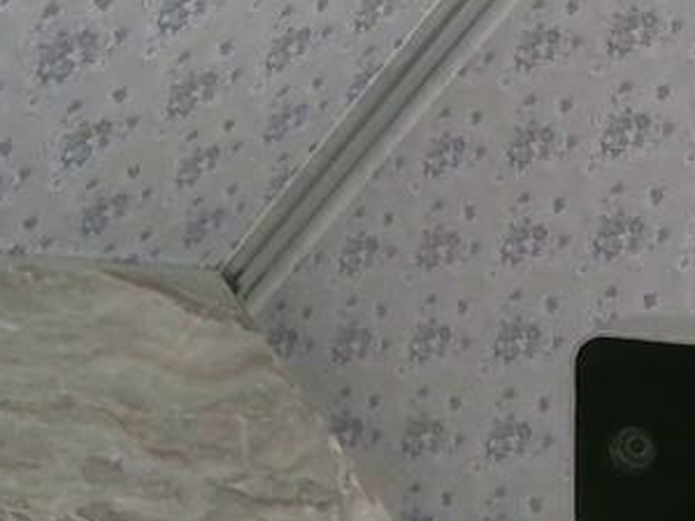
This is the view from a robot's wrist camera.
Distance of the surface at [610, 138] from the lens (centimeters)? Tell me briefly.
From where the picture was taken, the surface at [610, 138] is about 75.8 centimeters away.

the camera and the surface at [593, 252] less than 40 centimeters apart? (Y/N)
N

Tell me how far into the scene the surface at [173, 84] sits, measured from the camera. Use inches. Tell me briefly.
Seen from the camera, the surface at [173, 84] lies at a depth of 28.3 inches.

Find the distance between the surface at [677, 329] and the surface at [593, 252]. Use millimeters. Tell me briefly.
The Euclidean distance from the surface at [677, 329] to the surface at [593, 252] measures 620 millimeters.

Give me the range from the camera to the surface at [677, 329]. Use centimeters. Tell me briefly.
From the lens, the surface at [677, 329] is about 15.8 centimeters away.

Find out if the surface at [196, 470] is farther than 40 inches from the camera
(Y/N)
N

